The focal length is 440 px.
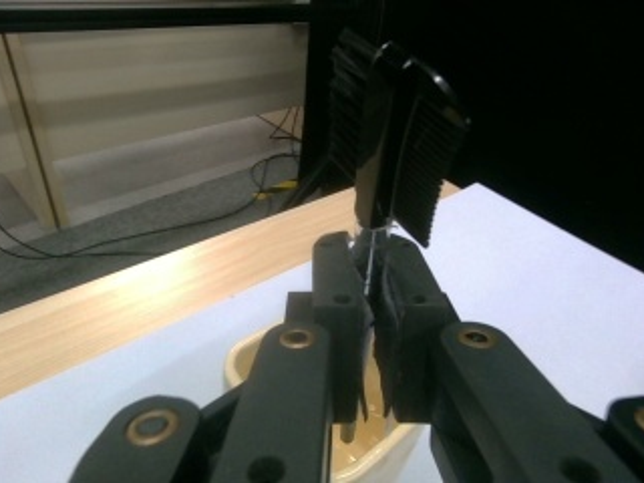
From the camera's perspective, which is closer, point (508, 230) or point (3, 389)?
point (3, 389)

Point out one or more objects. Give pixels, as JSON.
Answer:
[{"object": "thin stick", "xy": [367, 246]}, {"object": "cup", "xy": [242, 359]}]

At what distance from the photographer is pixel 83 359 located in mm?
333

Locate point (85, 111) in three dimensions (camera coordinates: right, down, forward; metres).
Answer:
(-0.687, -0.378, 1.260)

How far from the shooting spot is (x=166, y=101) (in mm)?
1416

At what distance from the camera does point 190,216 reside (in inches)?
62.64

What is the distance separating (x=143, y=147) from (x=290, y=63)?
0.642 metres

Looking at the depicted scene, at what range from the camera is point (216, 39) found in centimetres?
141.7

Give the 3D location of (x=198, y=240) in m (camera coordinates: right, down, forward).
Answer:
(-0.425, -0.003, 1.499)

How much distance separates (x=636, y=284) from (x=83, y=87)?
1348mm

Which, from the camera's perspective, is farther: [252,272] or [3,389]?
[252,272]

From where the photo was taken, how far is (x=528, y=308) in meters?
0.417

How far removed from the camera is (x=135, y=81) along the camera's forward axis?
131.1 centimetres

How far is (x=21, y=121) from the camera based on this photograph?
1.152 metres

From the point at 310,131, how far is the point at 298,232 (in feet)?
3.218

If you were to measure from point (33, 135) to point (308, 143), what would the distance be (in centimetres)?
79.4

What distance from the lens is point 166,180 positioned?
1.702 m

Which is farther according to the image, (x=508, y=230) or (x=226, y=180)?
(x=226, y=180)
